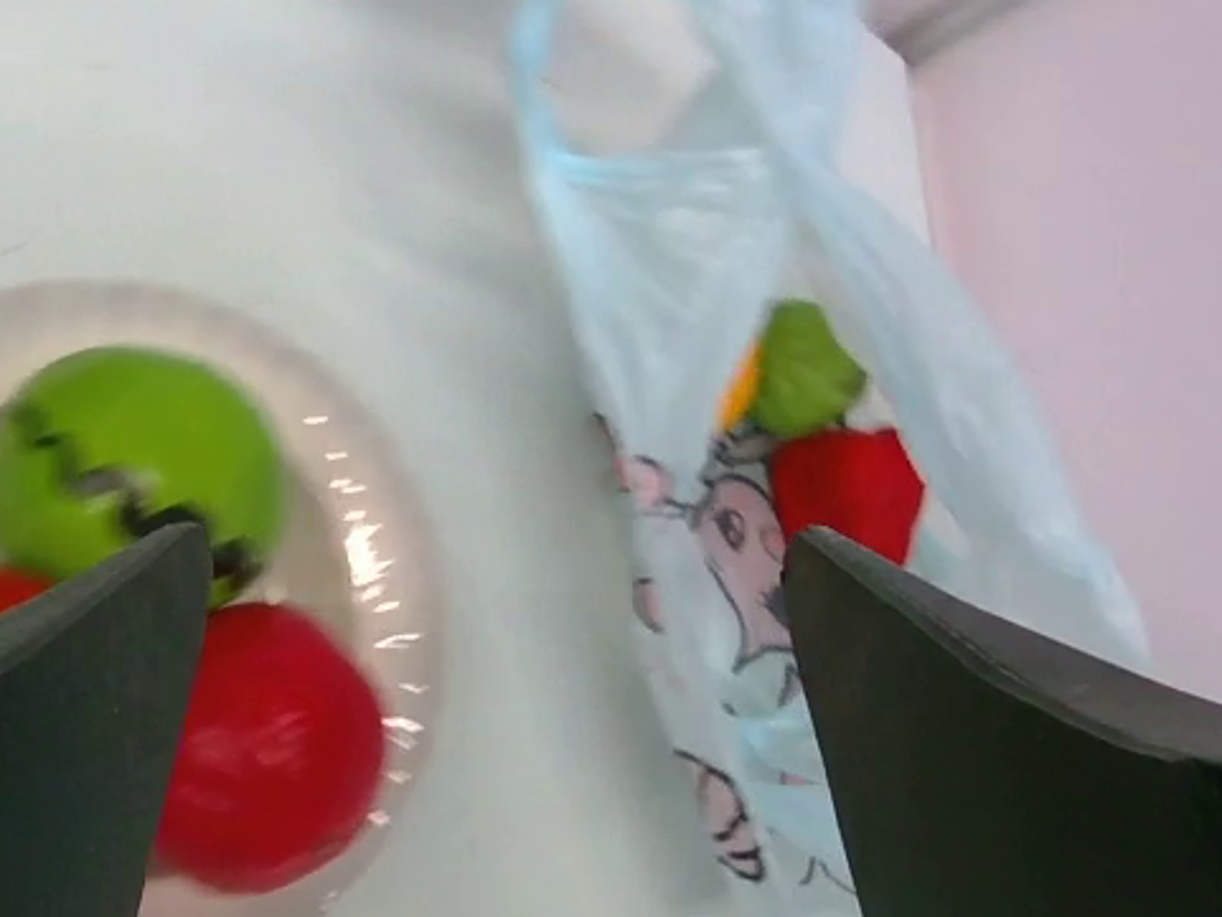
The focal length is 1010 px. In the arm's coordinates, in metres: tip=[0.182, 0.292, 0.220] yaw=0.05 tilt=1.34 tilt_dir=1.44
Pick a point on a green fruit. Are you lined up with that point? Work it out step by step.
Green fruit: at (801, 364)
Going straight down, the gripper lands at: (71, 684)
Gap right in the image ≈ 0.337 m
Gap up in the image ≈ 0.184 m
Image right, in the arm's axes = (cos(yaw), sin(yaw)) = (cos(0.05), sin(0.05)) = (0.999, 0.050)
Image up, in the arm's axes = (-sin(yaw), cos(yaw)) = (-0.050, 0.999)
Move = gap right · image right + gap up · image up = 0.337 · (0.999, 0.050) + 0.184 · (-0.050, 0.999) = (0.327, 0.201) m
New position = tip + move = (0.182, 0.292) + (0.327, 0.201) = (0.509, 0.493) m
Length of the move = √(0.327² + 0.201²) = 0.384 m
Lined up (within 0.02 m)? 0.384 ≥ 0.02, so no
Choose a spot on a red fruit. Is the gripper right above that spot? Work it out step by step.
Red fruit: at (847, 486)
Going straight down, the gripper lands at: (71, 684)
Gap right in the image ≈ 0.365 m
Gap up in the image ≈ 0.123 m
Image right, in the arm's axes = (cos(yaw), sin(yaw)) = (cos(0.05), sin(0.05)) = (0.999, 0.050)
Image up, in the arm's axes = (-sin(yaw), cos(yaw)) = (-0.050, 0.999)
Move = gap right · image right + gap up · image up = 0.365 · (0.999, 0.050) + 0.123 · (-0.050, 0.999) = (0.358, 0.141) m
New position = tip + move = (0.182, 0.292) + (0.358, 0.141) = (0.540, 0.433) m
Length of the move = √(0.358² + 0.141²) = 0.385 m
Lined up (within 0.02 m)? 0.385 ≥ 0.02, so no
